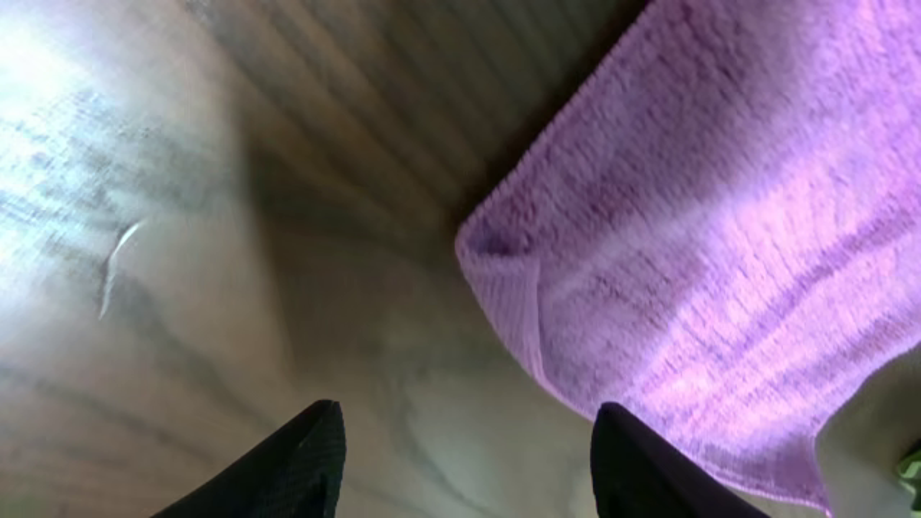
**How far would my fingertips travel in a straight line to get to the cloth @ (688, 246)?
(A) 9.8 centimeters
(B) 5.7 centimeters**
(A) 9.8 centimeters

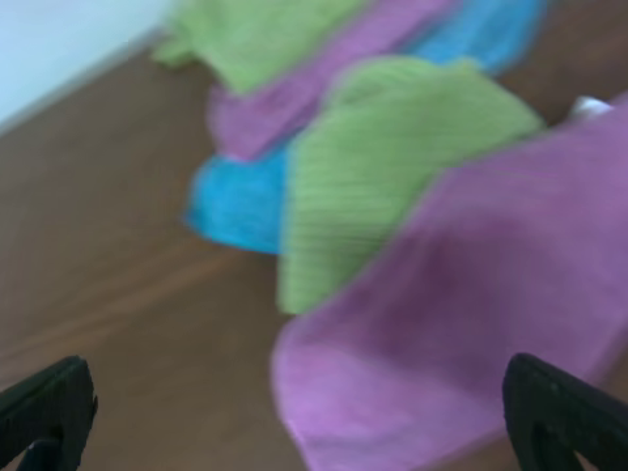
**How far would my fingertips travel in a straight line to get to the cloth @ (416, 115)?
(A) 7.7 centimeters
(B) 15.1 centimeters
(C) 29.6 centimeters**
(B) 15.1 centimeters

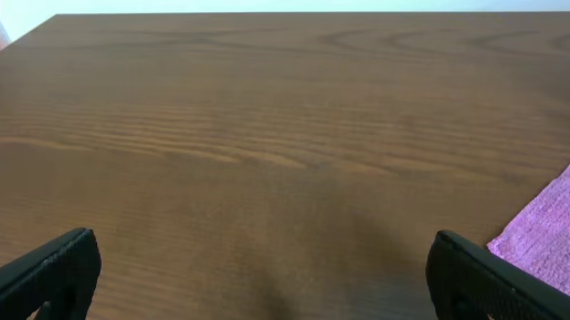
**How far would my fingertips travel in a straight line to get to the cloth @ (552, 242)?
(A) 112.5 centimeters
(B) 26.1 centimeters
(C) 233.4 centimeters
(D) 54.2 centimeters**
(B) 26.1 centimeters

